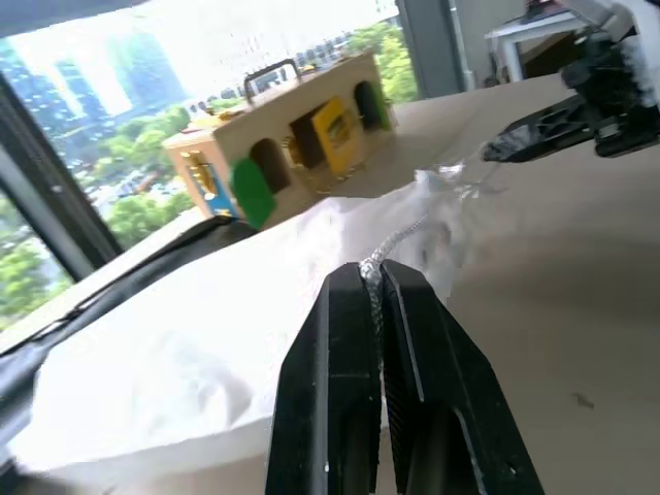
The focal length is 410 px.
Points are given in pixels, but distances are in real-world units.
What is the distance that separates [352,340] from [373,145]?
1.995 feet

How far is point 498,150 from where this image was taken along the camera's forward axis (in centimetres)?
29.1

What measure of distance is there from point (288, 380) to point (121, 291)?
467 mm

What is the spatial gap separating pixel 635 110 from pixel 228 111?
44.6cm

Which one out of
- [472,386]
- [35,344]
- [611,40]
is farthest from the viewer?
[35,344]

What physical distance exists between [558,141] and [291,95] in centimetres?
36.0

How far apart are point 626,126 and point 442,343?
0.238 metres

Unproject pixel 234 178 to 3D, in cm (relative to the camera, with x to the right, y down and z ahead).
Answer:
(-12.0, -8.7, 50.4)

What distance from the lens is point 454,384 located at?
2.42 inches

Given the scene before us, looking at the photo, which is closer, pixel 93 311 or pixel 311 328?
pixel 311 328

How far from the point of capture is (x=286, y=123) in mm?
533

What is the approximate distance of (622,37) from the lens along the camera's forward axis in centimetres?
20.7

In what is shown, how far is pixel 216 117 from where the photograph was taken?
21.19 inches

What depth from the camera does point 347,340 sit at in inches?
2.64

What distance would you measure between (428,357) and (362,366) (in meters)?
0.011

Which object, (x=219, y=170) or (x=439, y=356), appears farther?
(x=219, y=170)

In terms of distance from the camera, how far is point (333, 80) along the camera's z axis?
1.864 feet

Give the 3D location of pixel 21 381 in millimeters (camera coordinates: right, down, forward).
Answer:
(-287, 122, 372)

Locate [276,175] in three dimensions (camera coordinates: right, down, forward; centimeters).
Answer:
(-7.2, -9.8, 53.9)

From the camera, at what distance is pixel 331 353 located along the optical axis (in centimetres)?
6.5

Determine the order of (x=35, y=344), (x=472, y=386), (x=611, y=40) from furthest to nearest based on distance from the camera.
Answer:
(x=35, y=344)
(x=611, y=40)
(x=472, y=386)

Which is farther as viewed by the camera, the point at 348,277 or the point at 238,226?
the point at 238,226

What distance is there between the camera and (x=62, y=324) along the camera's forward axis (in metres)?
0.451
